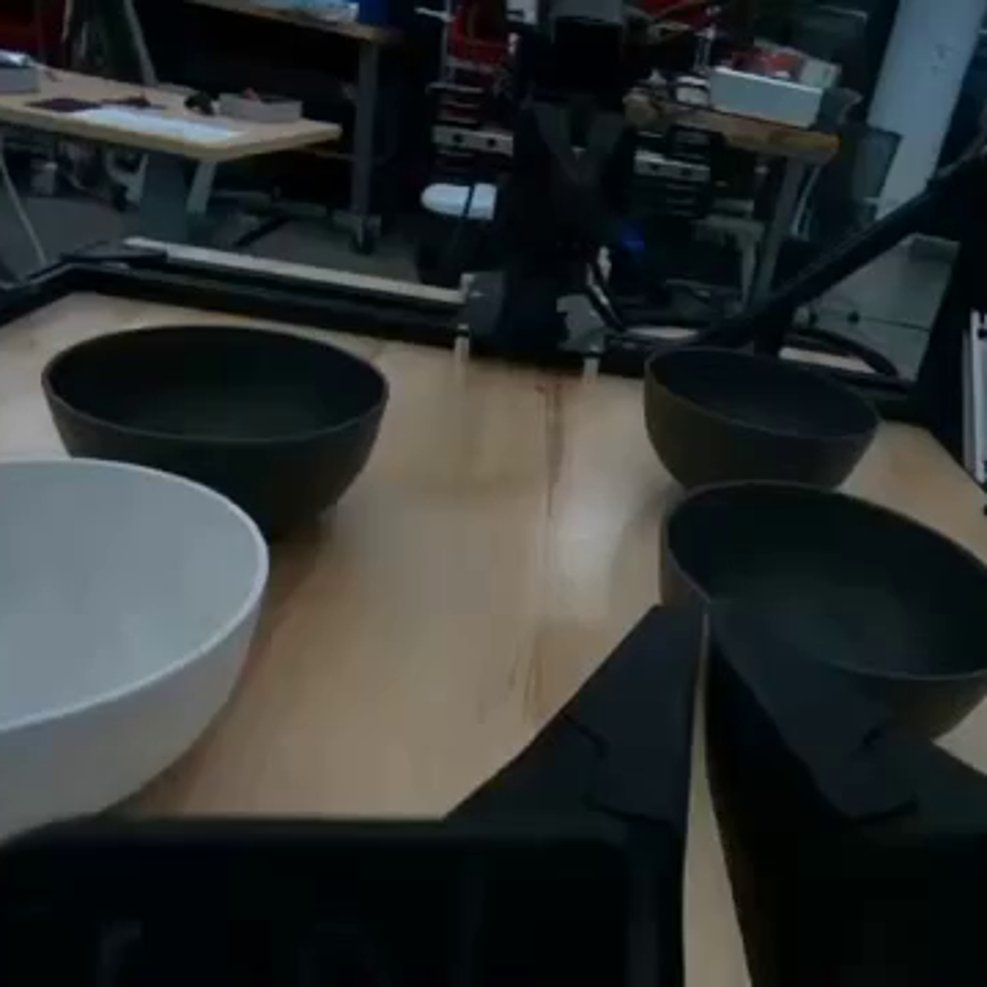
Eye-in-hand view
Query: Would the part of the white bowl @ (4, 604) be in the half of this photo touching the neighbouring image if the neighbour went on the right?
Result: no
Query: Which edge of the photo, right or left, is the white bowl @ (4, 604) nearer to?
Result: left
